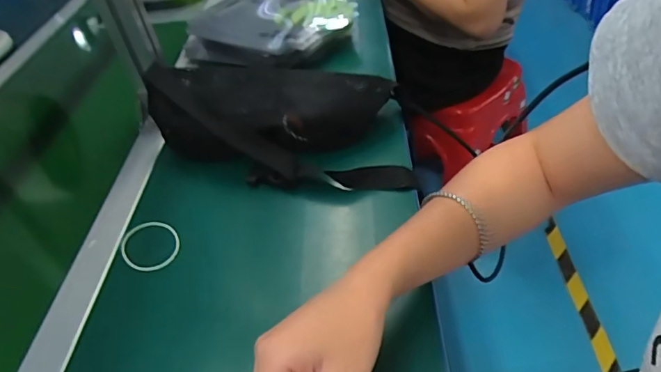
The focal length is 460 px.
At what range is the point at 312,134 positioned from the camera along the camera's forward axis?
500 mm

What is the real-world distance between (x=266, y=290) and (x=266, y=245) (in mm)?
49

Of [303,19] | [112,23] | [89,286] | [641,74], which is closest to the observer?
[641,74]

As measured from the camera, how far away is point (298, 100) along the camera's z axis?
50.2cm

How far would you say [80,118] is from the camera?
808mm

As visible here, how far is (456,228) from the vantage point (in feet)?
1.11

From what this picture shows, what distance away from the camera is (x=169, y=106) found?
0.50m

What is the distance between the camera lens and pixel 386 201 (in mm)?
457

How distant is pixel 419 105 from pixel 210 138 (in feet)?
2.05

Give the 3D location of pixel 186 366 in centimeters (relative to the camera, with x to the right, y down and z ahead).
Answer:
(-11.1, 13.8, 35.5)

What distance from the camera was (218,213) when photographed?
46.3 centimetres

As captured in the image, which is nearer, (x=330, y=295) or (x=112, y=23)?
(x=330, y=295)

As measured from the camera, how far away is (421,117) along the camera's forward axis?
1032 mm

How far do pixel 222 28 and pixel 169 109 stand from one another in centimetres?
22.5

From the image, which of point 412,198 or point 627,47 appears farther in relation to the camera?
point 412,198

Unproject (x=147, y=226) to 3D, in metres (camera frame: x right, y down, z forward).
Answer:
(-0.181, 0.039, 0.457)

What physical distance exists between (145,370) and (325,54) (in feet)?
1.52

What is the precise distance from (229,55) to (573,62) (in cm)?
204.0

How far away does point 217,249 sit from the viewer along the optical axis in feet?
1.42

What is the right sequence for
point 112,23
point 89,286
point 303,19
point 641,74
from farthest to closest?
point 303,19 > point 112,23 > point 89,286 > point 641,74

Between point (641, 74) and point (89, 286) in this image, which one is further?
point (89, 286)

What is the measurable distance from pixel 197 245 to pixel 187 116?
14.1 cm

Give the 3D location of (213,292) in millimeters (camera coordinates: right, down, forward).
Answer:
(-100, 92, 399)
